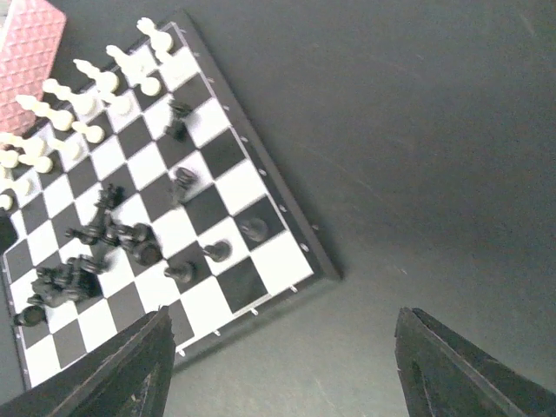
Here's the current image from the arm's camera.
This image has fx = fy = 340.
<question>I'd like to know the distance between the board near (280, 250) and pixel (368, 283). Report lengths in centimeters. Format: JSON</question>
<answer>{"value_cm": 6.3}</answer>
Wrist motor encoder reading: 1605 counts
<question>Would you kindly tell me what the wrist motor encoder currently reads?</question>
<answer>The wrist motor encoder reads 1605 counts.</answer>
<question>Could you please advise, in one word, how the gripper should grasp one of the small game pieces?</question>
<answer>Gently</answer>
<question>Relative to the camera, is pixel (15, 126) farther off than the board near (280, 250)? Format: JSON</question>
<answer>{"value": true}</answer>
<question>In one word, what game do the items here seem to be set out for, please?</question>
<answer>Chess</answer>
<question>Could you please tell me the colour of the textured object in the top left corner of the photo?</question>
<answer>The textured object in the top left corner is pink.</answer>
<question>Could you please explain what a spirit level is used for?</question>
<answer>A spirit level is used to check whether a surface is perfectly horizontal or vertical.</answer>
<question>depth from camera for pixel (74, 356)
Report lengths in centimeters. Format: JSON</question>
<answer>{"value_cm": 27.1}</answer>
